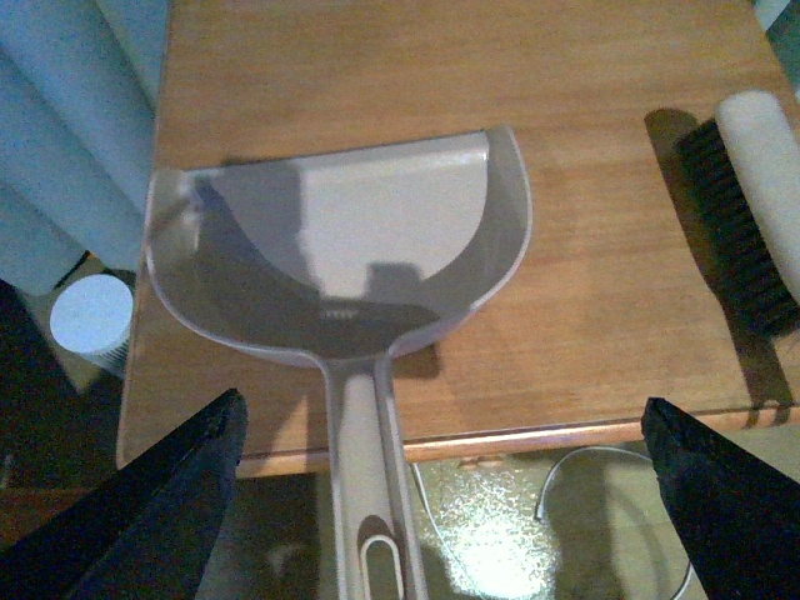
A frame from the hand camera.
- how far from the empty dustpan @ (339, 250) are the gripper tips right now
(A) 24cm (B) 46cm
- (A)
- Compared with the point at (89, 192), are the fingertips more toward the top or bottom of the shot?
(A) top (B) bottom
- (B)
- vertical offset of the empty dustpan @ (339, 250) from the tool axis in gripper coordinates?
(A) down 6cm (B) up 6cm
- (A)
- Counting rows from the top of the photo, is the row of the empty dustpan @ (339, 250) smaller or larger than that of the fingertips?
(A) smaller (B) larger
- (A)
